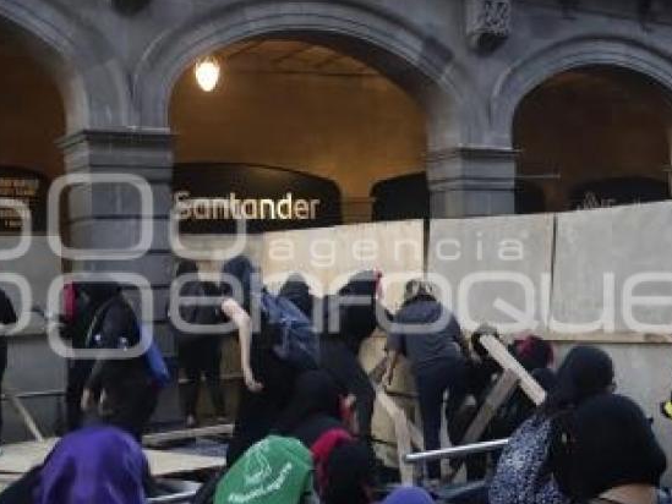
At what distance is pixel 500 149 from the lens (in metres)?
13.3

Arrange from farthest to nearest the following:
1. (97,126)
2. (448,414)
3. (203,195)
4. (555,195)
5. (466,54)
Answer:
1. (555,195)
2. (203,195)
3. (466,54)
4. (97,126)
5. (448,414)

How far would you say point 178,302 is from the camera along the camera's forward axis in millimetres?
8890

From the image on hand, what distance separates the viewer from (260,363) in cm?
616

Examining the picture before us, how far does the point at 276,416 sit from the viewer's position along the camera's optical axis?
19.2 ft

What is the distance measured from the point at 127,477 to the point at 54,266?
729cm

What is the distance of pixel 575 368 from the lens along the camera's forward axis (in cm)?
436

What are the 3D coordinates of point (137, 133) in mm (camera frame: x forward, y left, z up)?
(10645, 2056, 1224)

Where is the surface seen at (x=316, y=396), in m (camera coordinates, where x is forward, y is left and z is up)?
(5.32, 0.10, -0.75)

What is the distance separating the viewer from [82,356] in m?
7.42

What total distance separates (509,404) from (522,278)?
1562mm

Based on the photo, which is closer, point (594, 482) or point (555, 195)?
point (594, 482)

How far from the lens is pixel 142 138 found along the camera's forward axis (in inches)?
422

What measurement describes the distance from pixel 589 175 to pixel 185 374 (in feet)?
39.2

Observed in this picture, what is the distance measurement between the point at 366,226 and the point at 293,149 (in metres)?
7.39

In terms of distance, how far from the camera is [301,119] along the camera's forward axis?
57.3ft

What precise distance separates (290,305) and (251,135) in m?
10.3

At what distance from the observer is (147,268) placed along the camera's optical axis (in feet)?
35.4

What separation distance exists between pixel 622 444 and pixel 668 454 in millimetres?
4937

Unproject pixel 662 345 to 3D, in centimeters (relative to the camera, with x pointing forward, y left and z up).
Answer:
(772, -242, -69)

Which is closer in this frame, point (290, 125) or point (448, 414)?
point (448, 414)

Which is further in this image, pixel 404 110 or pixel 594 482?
pixel 404 110

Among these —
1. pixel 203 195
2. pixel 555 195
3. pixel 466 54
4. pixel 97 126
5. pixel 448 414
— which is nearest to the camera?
pixel 448 414
